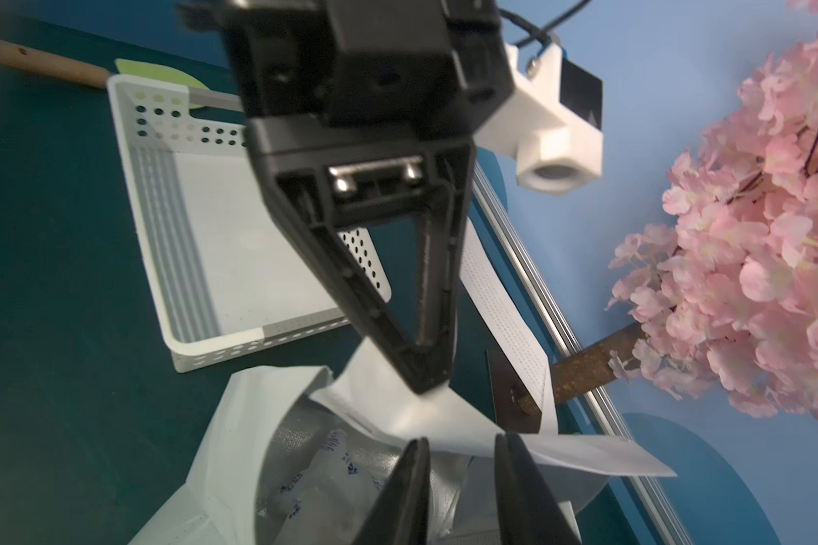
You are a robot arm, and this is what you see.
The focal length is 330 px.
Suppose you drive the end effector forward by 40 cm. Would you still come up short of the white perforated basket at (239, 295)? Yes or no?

no

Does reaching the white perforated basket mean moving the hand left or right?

left

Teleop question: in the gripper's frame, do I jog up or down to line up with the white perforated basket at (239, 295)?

down

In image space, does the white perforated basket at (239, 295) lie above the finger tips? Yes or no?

yes

